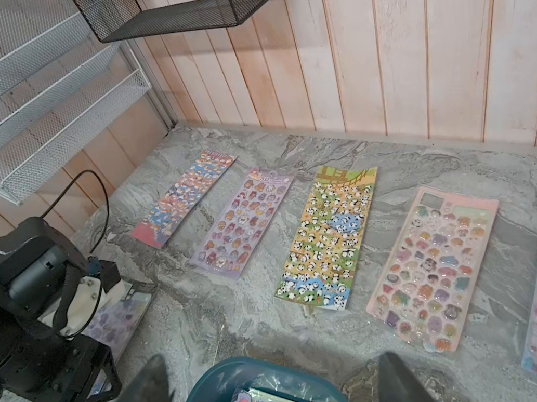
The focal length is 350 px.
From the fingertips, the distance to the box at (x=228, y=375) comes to 12 inches.
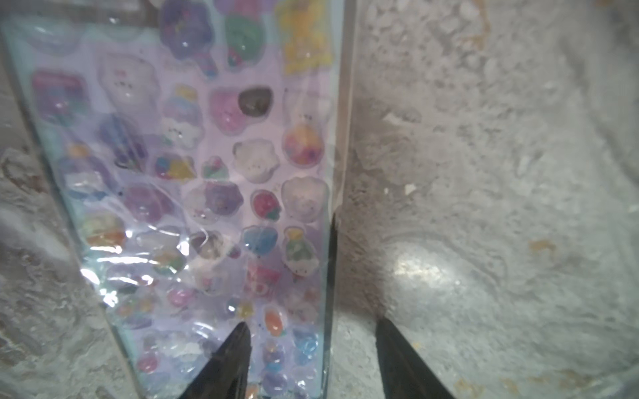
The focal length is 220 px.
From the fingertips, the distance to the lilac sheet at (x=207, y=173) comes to 3 inches.
